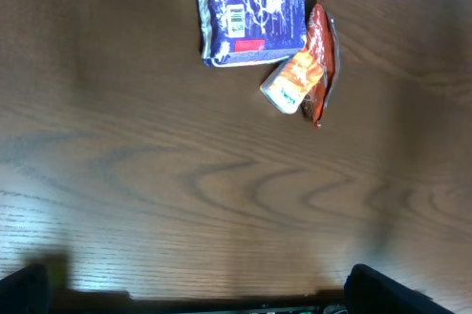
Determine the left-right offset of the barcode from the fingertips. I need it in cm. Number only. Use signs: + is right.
+4

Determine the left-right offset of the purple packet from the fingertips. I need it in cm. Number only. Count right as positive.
+7

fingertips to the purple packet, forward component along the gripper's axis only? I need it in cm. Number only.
31

